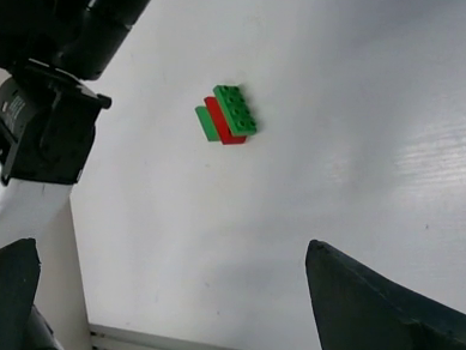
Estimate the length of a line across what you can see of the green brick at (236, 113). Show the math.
True size ≈ 6.4 cm
Edge pixels: (225, 87), (247, 136)
Size in the image = √((247 − 225)² + (136 − 87)²) = 54 px
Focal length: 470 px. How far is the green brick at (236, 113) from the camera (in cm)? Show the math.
Depth = focal length × true size / size in the image = 470 × 6.4 / 54 = 55.7 cm
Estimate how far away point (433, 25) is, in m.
0.38
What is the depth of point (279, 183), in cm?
52.1
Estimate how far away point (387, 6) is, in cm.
40.7
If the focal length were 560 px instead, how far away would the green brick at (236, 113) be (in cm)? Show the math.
Depth = focal length × true size / size in the image = 560 × 6.4 / 54 = 66.4 cm
